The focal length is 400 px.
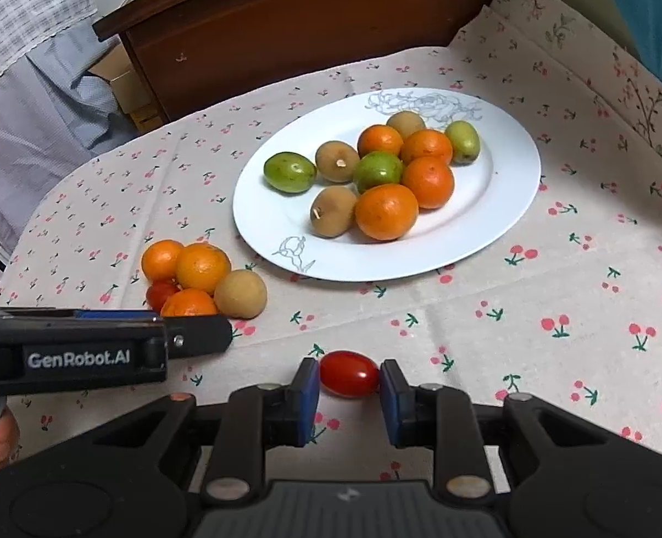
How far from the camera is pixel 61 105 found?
0.541 metres

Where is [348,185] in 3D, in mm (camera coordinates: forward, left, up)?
(268, -11, 55)

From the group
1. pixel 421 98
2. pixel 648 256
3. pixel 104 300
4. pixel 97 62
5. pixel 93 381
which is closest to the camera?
pixel 93 381

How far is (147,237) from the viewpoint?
30.0 cm

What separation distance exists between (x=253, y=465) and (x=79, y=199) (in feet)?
1.471

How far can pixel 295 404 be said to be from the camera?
0.102 metres

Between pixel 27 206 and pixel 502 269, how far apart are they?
782 millimetres

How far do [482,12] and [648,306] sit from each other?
34.8cm

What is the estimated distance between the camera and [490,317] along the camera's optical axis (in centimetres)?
17.8

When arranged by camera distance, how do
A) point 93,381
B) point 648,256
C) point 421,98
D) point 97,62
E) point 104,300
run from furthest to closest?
point 97,62 → point 421,98 → point 104,300 → point 648,256 → point 93,381

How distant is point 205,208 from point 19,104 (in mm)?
524

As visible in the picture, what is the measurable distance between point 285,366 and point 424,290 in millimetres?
78

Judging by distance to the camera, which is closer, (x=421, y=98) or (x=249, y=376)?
(x=249, y=376)

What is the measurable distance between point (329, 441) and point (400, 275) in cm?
8.4

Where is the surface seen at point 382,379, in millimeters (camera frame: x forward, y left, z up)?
(134, -17, -37)

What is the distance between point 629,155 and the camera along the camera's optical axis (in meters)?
0.198

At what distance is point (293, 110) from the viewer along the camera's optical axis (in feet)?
1.223

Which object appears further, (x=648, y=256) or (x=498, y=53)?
(x=498, y=53)

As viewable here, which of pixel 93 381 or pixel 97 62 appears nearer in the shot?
pixel 93 381

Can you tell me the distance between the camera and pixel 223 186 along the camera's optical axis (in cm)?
31.9

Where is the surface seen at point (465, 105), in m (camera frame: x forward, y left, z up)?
(0.285, -0.102, 0.126)

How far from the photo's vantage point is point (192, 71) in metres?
0.443

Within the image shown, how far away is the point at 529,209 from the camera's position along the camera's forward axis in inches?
8.38
